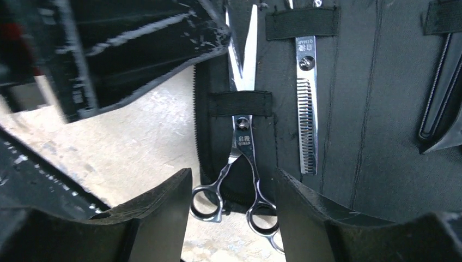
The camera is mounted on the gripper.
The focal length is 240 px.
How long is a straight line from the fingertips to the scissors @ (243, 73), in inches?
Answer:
2.5
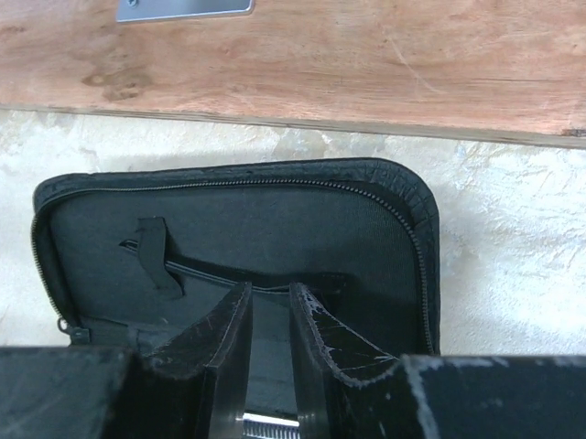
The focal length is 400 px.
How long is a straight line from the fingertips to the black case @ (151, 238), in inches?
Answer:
3.0
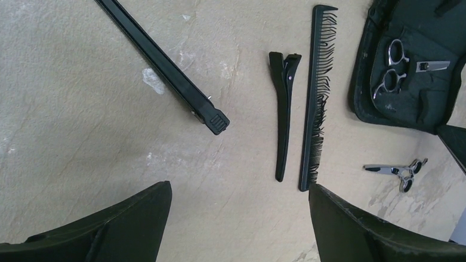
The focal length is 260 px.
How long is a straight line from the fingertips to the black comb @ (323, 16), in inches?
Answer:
6.2
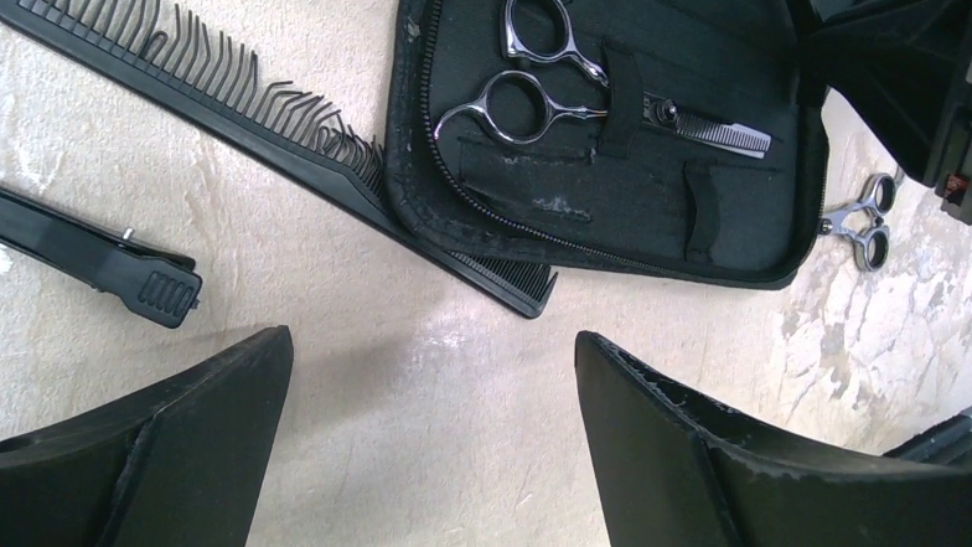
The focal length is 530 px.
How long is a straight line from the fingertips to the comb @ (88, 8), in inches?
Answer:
4.6
